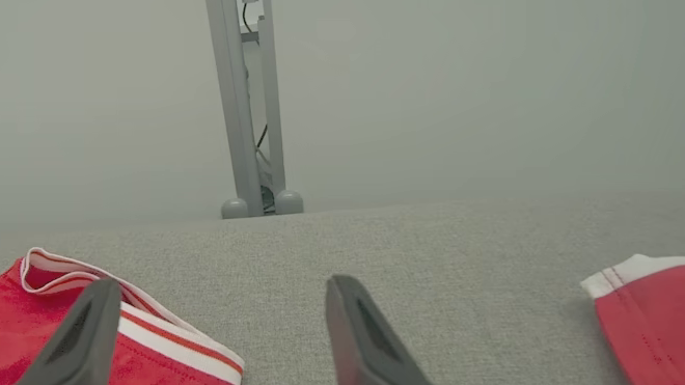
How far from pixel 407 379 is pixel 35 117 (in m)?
0.685

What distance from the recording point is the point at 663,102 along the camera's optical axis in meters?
0.729

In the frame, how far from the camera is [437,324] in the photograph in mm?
290

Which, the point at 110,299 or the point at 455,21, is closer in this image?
the point at 110,299

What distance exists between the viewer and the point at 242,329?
28.1cm

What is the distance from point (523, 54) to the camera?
0.678m

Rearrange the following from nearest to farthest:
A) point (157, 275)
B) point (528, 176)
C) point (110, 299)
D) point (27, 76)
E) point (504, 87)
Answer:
point (110, 299)
point (157, 275)
point (27, 76)
point (504, 87)
point (528, 176)

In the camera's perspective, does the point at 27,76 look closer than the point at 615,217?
No

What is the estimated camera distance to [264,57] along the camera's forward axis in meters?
0.641

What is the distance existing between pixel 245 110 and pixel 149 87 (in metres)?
0.125

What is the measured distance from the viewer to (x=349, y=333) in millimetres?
90

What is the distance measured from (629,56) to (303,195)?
0.411 m

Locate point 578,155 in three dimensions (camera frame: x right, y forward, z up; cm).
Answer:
(29.3, 75.0, 4.4)

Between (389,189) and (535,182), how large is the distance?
0.612 feet

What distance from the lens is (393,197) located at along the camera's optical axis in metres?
0.749

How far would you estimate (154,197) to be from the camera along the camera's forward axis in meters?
0.693

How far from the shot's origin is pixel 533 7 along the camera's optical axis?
25.80 inches

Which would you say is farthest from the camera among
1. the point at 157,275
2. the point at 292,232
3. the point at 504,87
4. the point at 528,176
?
the point at 528,176

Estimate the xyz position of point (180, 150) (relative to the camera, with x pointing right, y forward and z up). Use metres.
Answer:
(-0.216, 0.670, 0.058)

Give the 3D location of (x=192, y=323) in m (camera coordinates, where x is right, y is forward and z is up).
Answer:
(-0.086, 0.285, -0.076)

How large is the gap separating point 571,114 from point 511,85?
3.49 inches

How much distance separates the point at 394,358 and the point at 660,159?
0.785 meters

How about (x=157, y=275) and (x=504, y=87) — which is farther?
(x=504, y=87)
